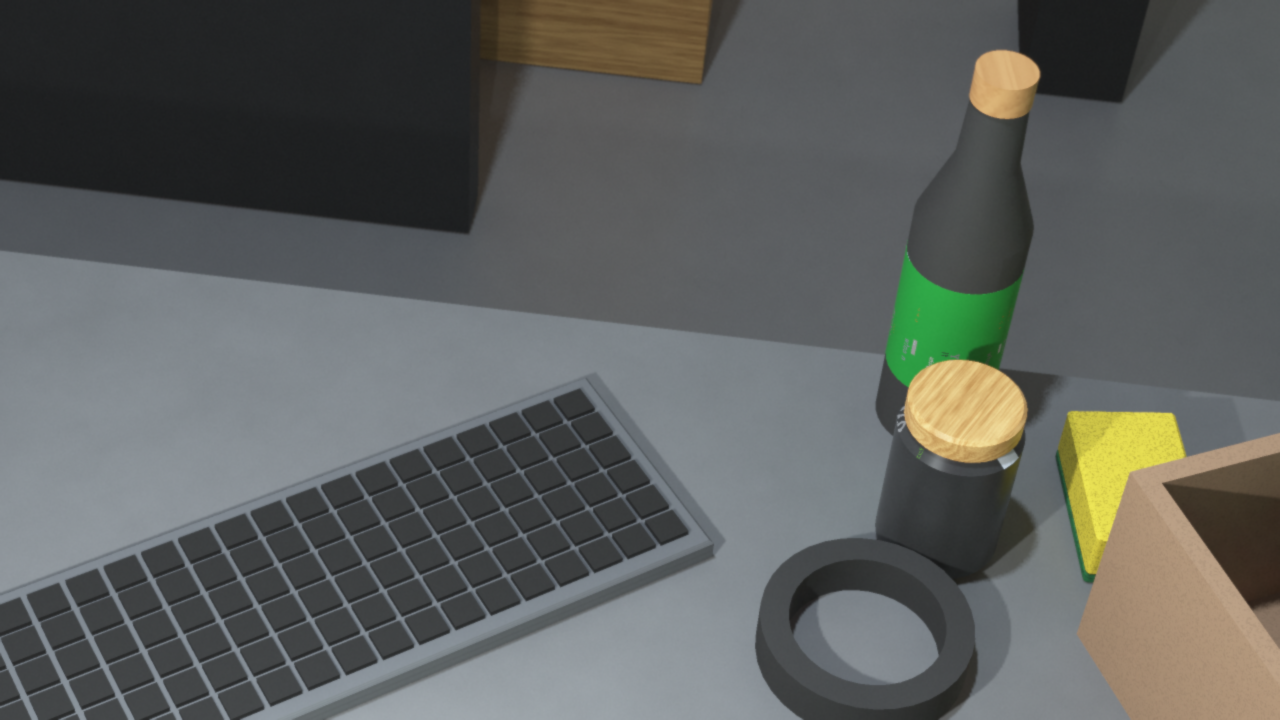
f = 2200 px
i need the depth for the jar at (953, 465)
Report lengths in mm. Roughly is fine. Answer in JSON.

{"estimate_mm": 1044}

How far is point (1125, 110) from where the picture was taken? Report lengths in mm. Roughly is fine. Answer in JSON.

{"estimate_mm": 2390}

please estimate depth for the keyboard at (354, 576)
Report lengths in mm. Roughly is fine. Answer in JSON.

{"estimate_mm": 1062}

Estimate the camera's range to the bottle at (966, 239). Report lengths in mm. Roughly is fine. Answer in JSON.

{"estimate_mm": 1067}

